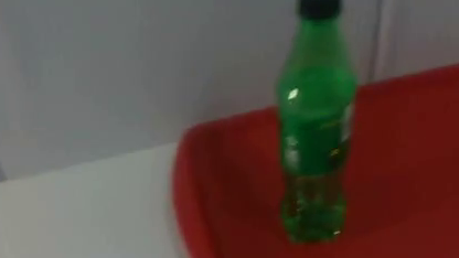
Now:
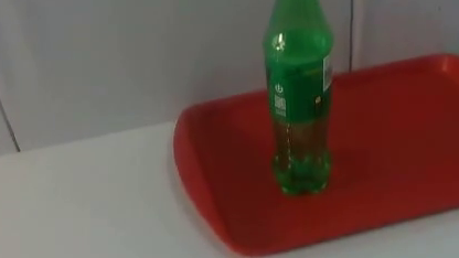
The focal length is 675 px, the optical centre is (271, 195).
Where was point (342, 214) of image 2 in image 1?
out of view
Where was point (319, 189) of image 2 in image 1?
[334, 235]
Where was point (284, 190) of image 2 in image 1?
[295, 236]
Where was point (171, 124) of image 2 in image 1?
[171, 147]
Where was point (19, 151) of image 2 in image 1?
[3, 180]
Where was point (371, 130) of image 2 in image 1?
[392, 159]
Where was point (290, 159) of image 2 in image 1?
[300, 202]
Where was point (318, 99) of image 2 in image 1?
[335, 151]
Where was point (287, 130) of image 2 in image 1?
[298, 179]
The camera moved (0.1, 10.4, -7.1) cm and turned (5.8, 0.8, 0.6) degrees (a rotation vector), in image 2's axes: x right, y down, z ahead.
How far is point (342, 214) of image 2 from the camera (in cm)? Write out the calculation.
Match in image 1: out of view, so can't triangulate
Estimated depth ≈ 65.0 cm
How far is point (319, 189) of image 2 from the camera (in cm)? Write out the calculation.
Match in image 1: (334, 235)
Lens distortion: small
Without the rotation = (334, 235) rotated by (-5.8, -0.8, -0.6) degrees = (326, 304)
Parallax in y = 304 - 189 = 115 px
Pixels from centre = 304 - 195 = 109 px
Depth = (focal length × move down - pixels from centre × move ahead) / parallax = (675 × 10.4 - 109 × (-7.1)) / 115 = (7020 - (-773.9)) / 115 = 7793.9 / 115 = 67.8 cm
